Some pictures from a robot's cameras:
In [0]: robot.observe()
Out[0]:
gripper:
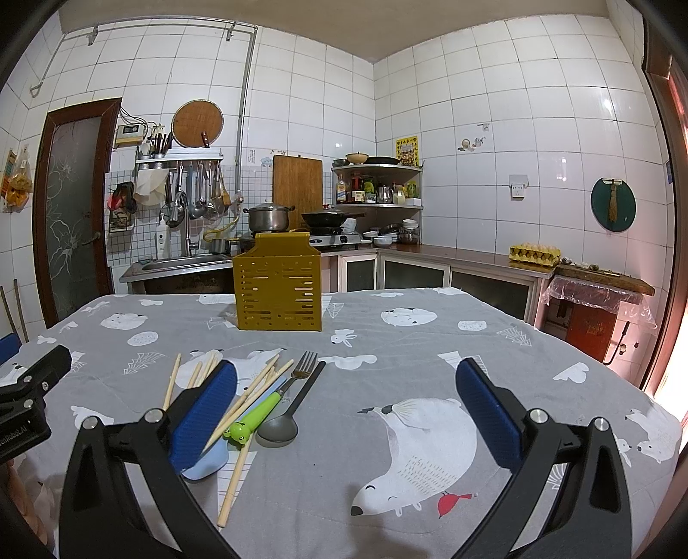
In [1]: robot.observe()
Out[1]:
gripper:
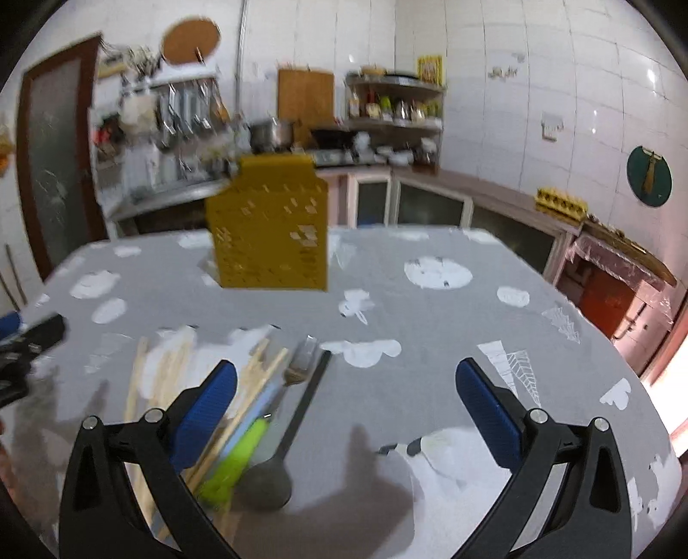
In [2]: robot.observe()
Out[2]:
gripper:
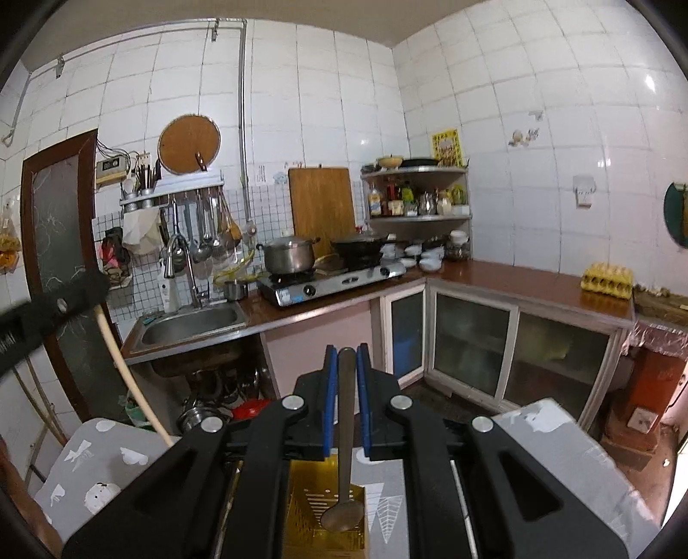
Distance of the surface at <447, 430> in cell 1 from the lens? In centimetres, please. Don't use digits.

Eighteen centimetres

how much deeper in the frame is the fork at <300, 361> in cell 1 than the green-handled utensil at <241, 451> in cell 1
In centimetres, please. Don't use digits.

Nine centimetres

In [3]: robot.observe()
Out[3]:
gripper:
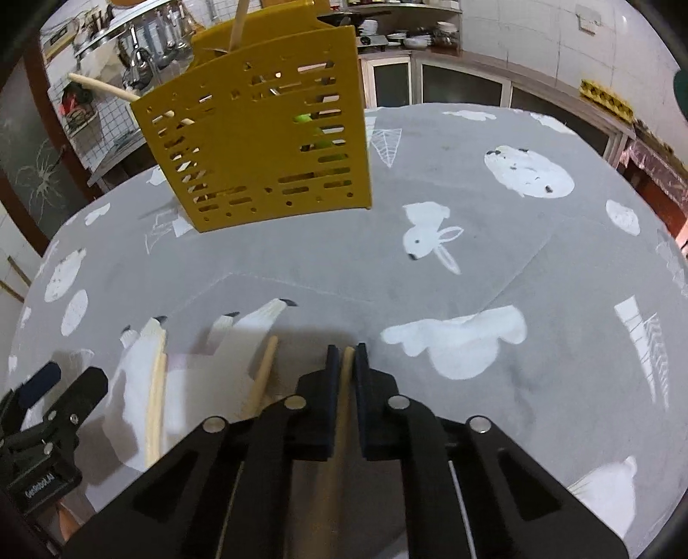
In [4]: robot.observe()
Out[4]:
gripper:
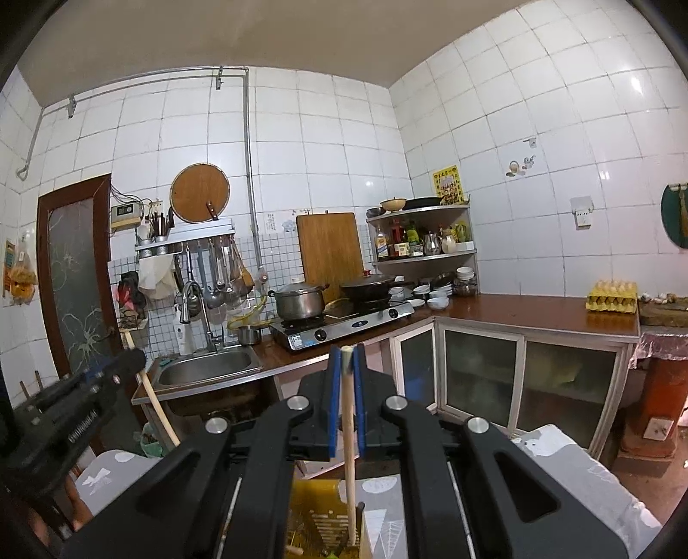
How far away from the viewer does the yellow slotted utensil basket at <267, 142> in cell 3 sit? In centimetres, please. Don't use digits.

Fourteen centimetres

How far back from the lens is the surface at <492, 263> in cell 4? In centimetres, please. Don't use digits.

One hundred fifty-nine centimetres

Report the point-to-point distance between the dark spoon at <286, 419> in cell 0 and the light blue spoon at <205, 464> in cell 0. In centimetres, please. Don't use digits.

Nine centimetres

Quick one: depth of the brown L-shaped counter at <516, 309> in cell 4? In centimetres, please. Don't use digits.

One hundred sixteen centimetres

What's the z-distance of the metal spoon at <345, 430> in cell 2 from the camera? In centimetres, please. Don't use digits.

Eleven centimetres

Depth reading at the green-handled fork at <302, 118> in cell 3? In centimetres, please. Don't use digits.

Fourteen centimetres

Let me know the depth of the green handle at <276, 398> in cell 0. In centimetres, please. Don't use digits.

Twenty-five centimetres

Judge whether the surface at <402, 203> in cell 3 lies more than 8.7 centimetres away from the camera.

Yes

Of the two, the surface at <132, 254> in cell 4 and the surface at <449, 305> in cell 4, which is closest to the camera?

The surface at <132, 254> in cell 4

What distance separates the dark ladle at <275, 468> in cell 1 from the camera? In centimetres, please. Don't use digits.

Fourteen centimetres

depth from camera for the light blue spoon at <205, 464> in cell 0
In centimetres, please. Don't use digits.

Fifteen centimetres

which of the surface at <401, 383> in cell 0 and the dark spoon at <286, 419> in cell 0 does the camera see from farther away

The surface at <401, 383> in cell 0

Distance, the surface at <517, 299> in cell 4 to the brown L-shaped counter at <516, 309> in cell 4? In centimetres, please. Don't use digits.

Twenty-four centimetres

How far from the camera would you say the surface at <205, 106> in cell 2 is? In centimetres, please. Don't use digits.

One hundred twelve centimetres

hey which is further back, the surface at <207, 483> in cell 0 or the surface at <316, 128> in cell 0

The surface at <316, 128> in cell 0

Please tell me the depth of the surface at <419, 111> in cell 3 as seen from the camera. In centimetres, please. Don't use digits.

Twenty-eight centimetres

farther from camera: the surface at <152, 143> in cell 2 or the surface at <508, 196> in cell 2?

The surface at <508, 196> in cell 2

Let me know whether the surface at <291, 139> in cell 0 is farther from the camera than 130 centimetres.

Yes

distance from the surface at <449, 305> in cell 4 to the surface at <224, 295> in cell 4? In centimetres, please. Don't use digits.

One hundred thirty-three centimetres

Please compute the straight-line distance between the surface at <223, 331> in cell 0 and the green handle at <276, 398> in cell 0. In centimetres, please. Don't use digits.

Twenty-two centimetres

